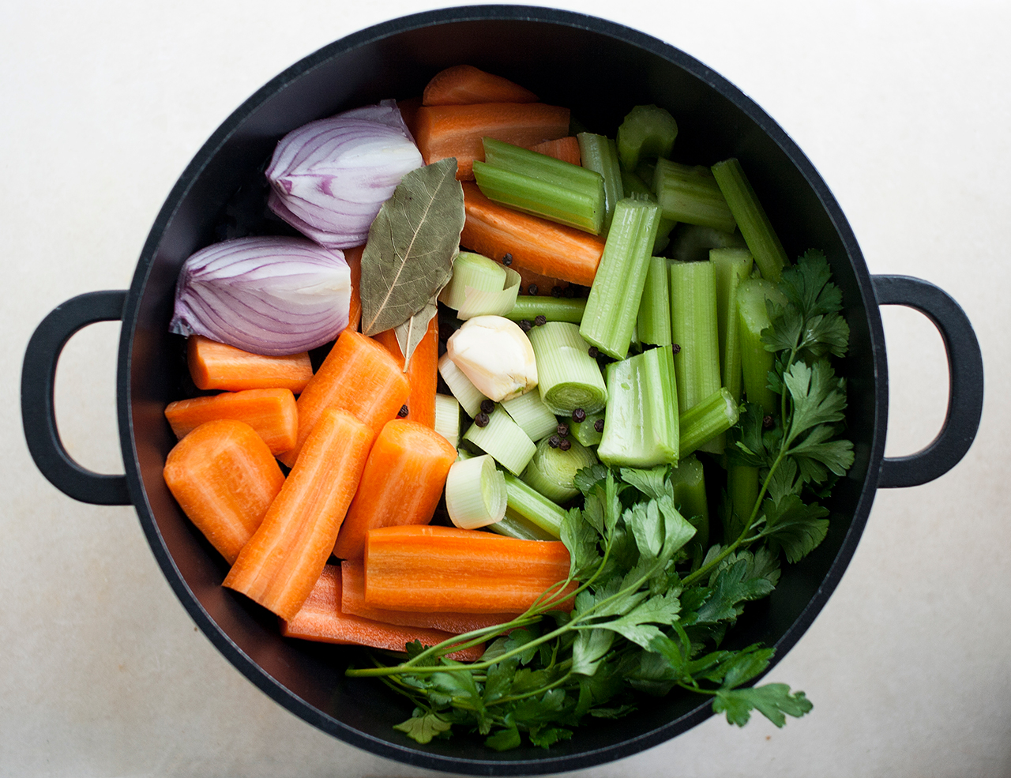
Input: teleop here, will the peeled garlic clove seen at (494, 357) fit between the pads at 40 mm open?
1: No 2: Yes
Output: 2: Yes
Input: Set the gripper width for the carrot seen at (303, 516): how wide is it?
1: 40 mm 2: 24 mm
Output: 2: 24 mm
Input: What is the depth value of the carrot seen at (303, 516)?
1: 473 mm 2: 314 mm 3: 208 mm 4: 713 mm
Output: 2: 314 mm
